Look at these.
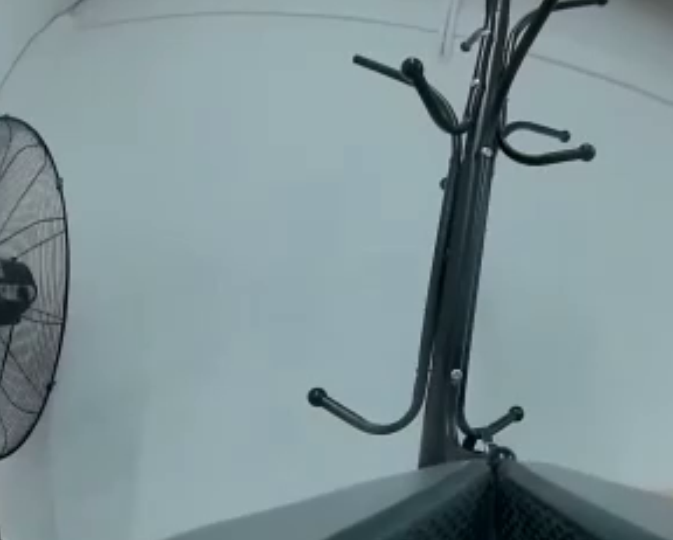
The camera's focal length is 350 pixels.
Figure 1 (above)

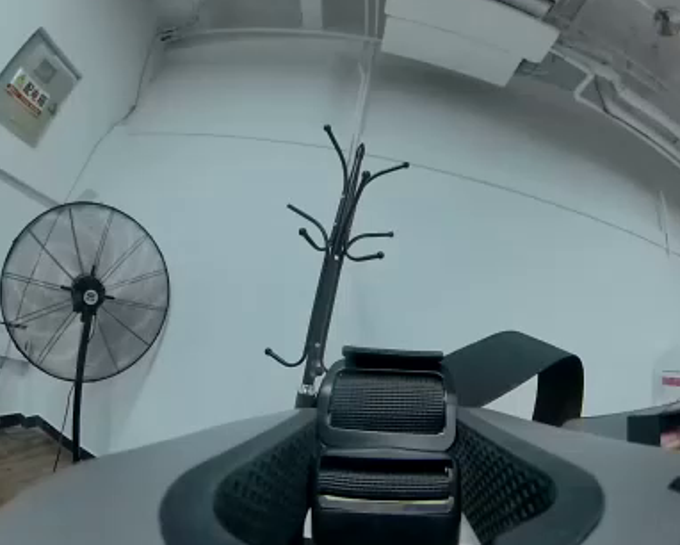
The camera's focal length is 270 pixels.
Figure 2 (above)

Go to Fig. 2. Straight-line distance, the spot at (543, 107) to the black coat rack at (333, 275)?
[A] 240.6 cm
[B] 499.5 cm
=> [A]
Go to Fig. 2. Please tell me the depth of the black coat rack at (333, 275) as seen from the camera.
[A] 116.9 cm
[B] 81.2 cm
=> [B]
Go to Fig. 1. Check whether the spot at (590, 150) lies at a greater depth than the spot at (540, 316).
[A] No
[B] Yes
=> [A]
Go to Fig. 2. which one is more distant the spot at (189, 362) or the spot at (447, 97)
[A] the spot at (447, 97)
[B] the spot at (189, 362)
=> [A]
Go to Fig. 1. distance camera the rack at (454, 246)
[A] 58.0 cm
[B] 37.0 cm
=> [B]
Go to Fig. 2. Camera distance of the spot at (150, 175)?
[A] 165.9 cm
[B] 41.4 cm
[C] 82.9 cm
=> [A]
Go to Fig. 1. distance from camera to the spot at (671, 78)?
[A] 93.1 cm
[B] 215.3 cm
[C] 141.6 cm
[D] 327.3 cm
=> [A]
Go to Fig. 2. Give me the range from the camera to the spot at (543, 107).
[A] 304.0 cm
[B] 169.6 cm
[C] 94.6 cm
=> [B]
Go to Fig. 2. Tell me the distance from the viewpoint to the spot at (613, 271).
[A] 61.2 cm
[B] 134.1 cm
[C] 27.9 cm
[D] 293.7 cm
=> [B]
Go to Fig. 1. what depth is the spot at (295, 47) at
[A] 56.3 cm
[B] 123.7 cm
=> [B]
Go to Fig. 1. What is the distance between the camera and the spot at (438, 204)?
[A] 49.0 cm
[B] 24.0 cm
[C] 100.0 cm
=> [C]
